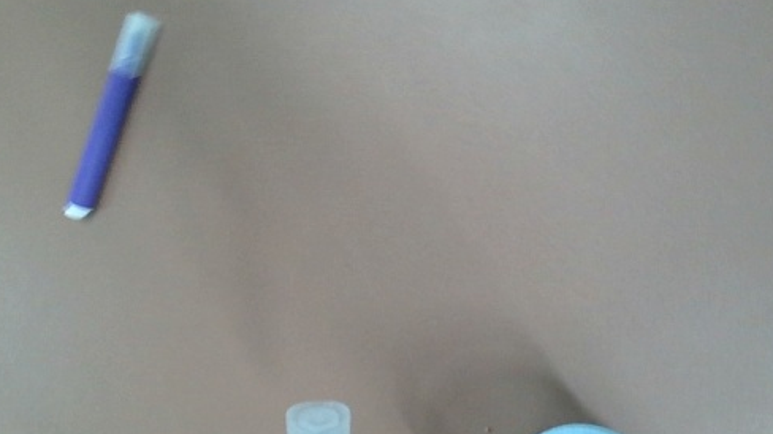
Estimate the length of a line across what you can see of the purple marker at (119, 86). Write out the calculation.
True size ≈ 13.5 cm
Opposite edges: (73, 217), (145, 14)
Size in pixels = √((145 − 73)² + (217 − 14)²) = 215 px
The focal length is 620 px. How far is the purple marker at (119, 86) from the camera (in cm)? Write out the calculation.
Distance = focal length × true size / size in pixels = 620 × 13.5 / 215 = 38.9 cm
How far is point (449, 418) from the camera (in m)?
0.37
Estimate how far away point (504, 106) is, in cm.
32.8
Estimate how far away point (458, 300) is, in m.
0.35
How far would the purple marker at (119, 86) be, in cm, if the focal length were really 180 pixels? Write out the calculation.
Distance = focal length × true size / size in pixels = 180 × 13.5 / 215 = 11.3 cm
